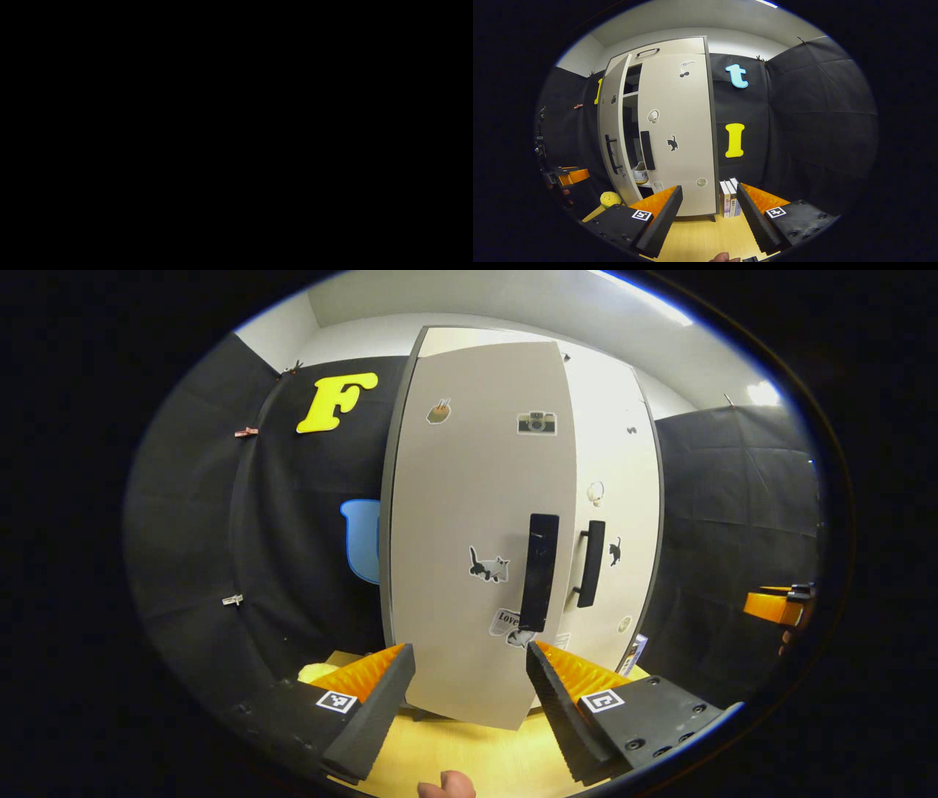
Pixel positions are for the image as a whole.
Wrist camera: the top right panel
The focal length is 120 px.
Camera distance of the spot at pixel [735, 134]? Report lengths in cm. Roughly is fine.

The depth is 93 cm.

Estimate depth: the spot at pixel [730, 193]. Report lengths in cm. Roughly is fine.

I'd say 49 cm.

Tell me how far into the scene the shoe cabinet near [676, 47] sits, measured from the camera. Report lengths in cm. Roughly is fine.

The depth is 36 cm.

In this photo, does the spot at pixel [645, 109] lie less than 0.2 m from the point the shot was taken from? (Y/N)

N

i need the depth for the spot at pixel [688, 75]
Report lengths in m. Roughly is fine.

I'd say 0.38 m.

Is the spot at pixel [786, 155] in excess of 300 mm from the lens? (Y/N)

Y

